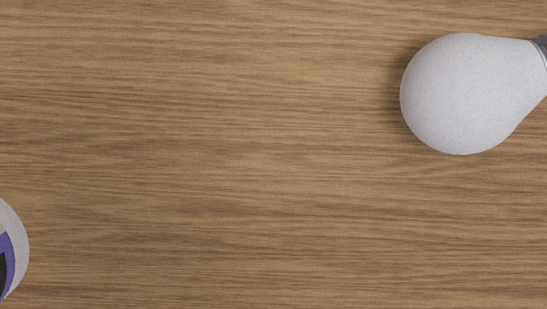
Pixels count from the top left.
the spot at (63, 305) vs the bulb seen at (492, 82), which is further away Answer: spot at (63, 305)
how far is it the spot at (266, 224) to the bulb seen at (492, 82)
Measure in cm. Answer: 12.7
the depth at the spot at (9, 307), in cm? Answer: 29.3
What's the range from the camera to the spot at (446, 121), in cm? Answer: 22.0
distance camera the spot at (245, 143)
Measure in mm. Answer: 272
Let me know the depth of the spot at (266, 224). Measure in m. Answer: 0.281
